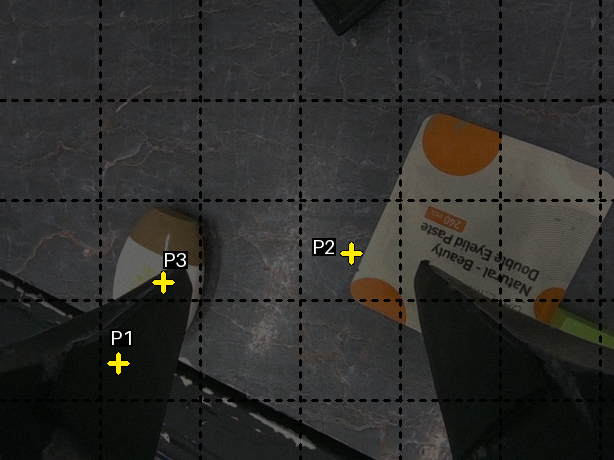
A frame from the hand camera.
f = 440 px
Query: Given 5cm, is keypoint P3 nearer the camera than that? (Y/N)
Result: N
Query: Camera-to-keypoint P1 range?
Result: 9.2cm
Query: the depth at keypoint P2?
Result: 25.4cm
